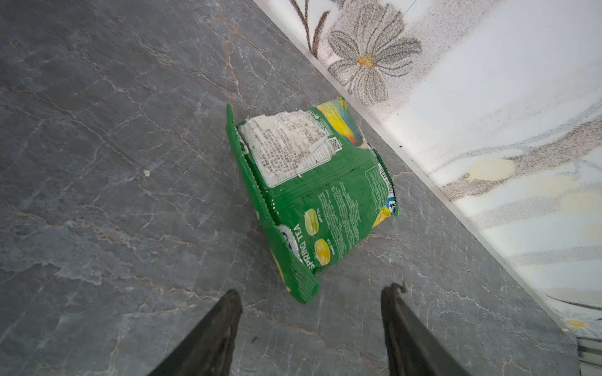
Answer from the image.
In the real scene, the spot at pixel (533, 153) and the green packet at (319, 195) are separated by 25.8 cm, point to point.
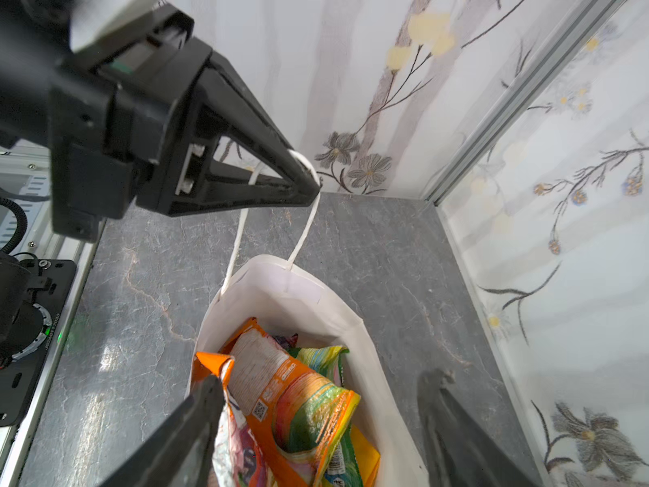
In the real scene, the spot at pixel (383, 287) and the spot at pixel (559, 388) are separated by 31.9 cm, point to point.
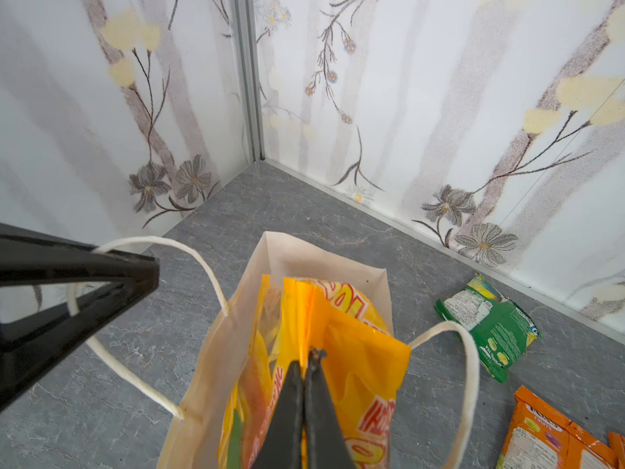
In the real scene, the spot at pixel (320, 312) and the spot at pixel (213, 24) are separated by 59.1 cm, point to point.
